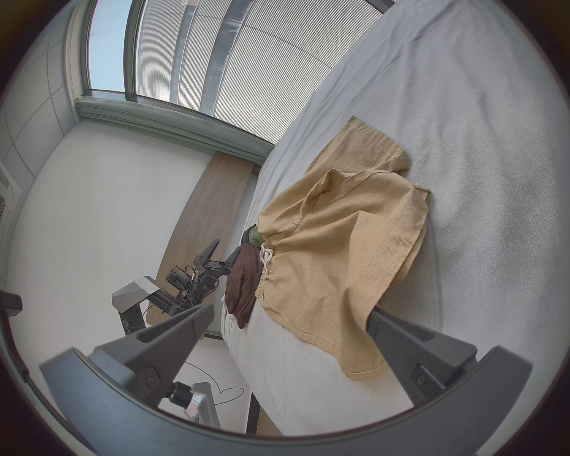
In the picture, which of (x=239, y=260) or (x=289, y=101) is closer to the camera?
(x=239, y=260)

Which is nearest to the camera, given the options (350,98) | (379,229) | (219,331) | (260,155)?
(379,229)

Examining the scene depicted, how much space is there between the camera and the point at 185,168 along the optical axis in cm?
117.4

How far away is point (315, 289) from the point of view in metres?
0.24

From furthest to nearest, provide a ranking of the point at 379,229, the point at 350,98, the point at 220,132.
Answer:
the point at 220,132 > the point at 350,98 > the point at 379,229

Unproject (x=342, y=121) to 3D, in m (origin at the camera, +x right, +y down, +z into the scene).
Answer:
(0.150, -0.278, 0.335)

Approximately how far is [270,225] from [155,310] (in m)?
0.96

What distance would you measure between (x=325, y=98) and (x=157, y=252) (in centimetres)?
132.0

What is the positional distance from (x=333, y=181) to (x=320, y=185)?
24mm

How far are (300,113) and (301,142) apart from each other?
485 millimetres

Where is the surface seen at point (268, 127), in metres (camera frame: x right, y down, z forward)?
(-0.141, -0.871, 1.180)

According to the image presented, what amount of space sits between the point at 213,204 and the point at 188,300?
2.904 feet

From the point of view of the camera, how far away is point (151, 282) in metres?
0.34

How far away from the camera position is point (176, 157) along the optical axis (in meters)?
1.17

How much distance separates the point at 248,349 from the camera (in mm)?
400

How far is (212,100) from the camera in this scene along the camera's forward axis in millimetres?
979

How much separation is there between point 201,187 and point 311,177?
112.4cm

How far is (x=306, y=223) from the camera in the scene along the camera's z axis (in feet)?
0.96

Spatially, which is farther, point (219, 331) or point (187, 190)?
point (187, 190)

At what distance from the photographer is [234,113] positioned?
1089 millimetres

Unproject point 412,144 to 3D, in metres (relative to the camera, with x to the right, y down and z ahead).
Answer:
(0.168, -0.110, 0.148)

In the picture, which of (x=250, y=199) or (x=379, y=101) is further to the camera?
(x=250, y=199)

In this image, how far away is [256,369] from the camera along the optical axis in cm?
31.8
